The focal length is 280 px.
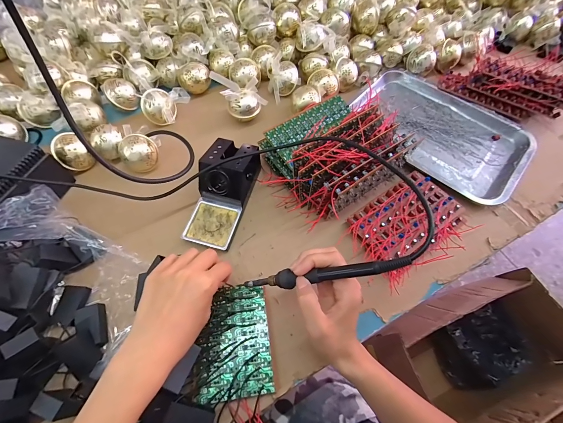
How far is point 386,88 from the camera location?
56.1cm

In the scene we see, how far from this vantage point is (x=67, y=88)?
0.495 m

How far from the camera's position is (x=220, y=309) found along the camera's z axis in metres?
0.357

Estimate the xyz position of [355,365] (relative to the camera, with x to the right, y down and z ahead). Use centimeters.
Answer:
(8.0, 16.8, 30.0)

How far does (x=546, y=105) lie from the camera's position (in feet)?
1.601

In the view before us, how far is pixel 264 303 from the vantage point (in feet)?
1.179

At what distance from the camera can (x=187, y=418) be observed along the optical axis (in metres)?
0.274

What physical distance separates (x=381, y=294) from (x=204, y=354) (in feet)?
0.795

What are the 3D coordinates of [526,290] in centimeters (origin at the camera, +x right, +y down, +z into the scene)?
(66.7, 21.5, 75.0)

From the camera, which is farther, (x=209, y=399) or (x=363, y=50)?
(x=363, y=50)

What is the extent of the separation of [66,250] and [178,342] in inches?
9.59

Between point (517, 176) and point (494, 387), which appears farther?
point (494, 387)

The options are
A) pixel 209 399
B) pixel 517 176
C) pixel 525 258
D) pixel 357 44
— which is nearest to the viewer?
pixel 209 399

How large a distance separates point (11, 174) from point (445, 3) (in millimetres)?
874

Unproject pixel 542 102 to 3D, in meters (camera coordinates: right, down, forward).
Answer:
(0.460, -0.191, 0.485)

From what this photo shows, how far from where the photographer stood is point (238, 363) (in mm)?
327

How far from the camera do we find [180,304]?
0.273m

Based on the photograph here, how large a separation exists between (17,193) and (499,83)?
0.786 meters

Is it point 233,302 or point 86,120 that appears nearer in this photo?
point 233,302

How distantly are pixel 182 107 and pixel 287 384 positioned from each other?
1.611 ft

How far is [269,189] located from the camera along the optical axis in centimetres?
45.8

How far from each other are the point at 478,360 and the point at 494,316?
149 millimetres

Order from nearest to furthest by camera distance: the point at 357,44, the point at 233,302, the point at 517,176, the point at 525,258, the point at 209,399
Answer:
the point at 209,399 → the point at 233,302 → the point at 517,176 → the point at 357,44 → the point at 525,258
